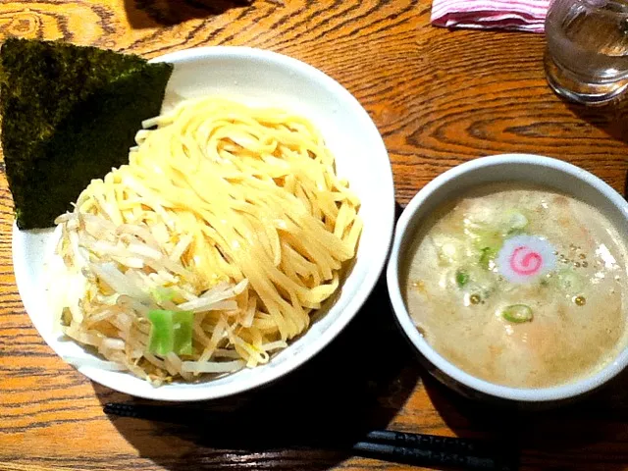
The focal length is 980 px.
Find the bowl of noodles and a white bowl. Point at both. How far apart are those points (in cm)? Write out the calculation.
Bowl of noodles: pixel (219, 233), depth: about 54.9 cm
White bowl: pixel (351, 165), depth: about 58.6 cm
Gap in the image plane: about 8.6 cm
Depth gap = 58.6 - 54.9 = 3.7 cm
Total distance = sqrt(gap in the image plane^2 + depth gap^2) = sqrt(8.6^2 + 3.7^2) = 9.4 cm
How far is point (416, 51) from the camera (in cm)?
63.9
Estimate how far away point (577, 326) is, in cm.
50.4
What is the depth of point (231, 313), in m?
0.54
